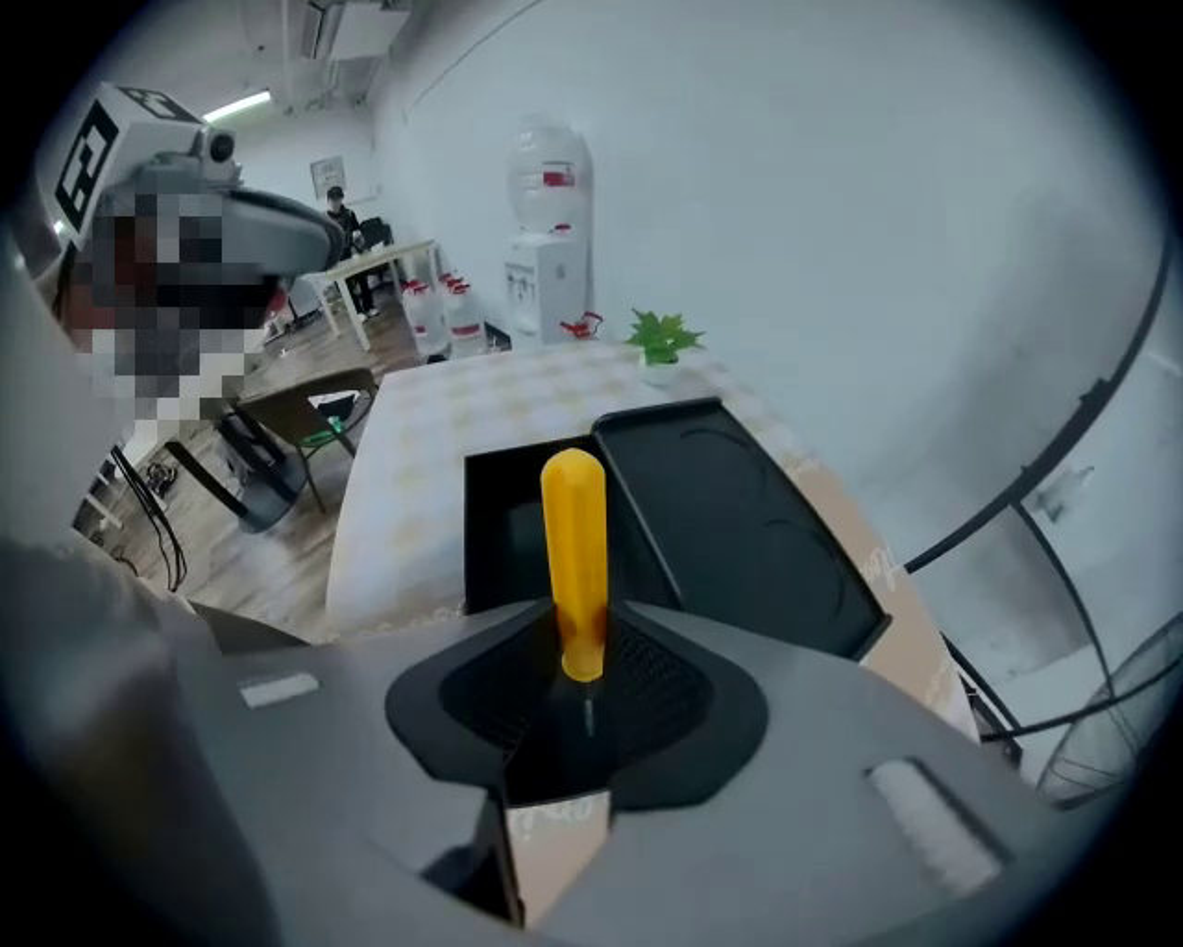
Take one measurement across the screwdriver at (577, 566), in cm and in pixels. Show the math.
Actual size ≈ 2.1 cm
Edge pixels: (549, 567), (607, 566)
Apparent size = √((607 − 549)² + (567 − 566)²) = 58 px
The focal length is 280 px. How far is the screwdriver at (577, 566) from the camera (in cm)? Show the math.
Depth = focal length × actual size ÷ apparent size = 280 × 2.1 ÷ 58 = 10.1 cm
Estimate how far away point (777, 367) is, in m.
0.784
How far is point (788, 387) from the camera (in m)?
0.787
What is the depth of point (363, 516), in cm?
23.7
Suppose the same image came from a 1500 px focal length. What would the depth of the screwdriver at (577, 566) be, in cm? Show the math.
Depth = focal length × actual size ÷ apparent size = 1500 × 2.1 ÷ 58 = 54.3 cm
